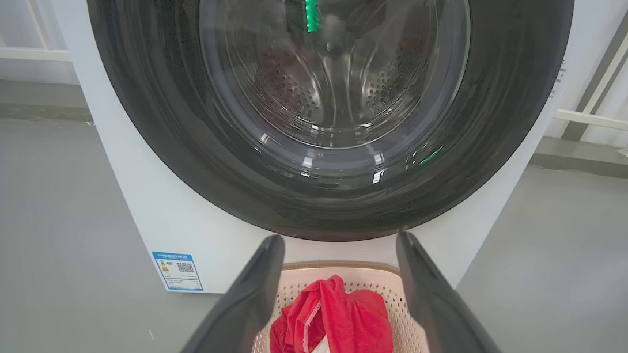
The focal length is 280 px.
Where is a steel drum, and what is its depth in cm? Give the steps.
Position in the image: (332, 89)
Edges: (233, 70), (432, 70)
Size in the image = 432 - 233 = 199 px
True size ≈ 25.5 cm
Distance = focal length * true size / size in the image = 280 * 25.5 / 199 = 35.9 cm
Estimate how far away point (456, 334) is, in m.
0.065
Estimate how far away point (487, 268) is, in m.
0.791
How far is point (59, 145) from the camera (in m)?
0.917
